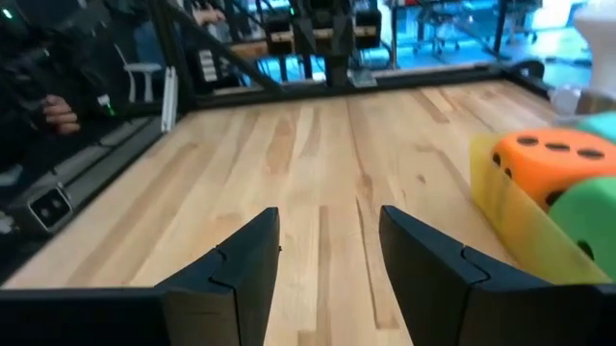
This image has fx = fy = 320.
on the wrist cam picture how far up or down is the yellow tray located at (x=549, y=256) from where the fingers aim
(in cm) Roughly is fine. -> Nudge it 7 cm down.
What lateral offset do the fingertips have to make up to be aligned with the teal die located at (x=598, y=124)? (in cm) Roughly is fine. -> It's 24 cm right.
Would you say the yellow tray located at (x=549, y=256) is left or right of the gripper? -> I'm going with right.
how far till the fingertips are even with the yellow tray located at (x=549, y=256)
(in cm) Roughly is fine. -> About 8 cm, forward only.
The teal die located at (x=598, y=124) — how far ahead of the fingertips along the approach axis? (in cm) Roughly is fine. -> Approximately 17 cm.
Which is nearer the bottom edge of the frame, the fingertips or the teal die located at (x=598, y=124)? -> The fingertips are closer to the bottom edge than the teal die located at (x=598, y=124).
